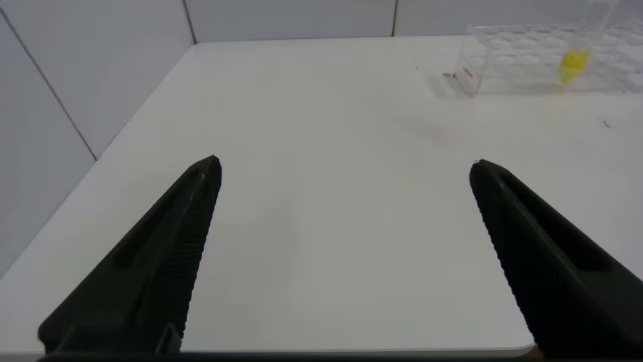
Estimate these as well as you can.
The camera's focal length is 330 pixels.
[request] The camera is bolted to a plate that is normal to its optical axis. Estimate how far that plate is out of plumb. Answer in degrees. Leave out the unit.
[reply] 44
